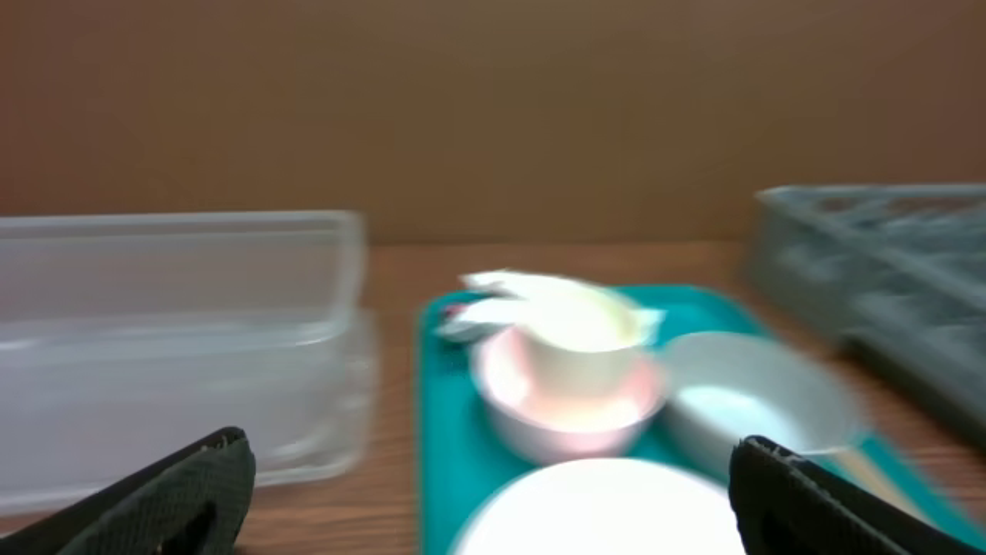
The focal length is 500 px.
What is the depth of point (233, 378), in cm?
26.5
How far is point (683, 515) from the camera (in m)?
0.279
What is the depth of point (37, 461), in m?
0.272
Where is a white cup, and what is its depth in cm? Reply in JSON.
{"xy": [587, 329], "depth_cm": 31.6}
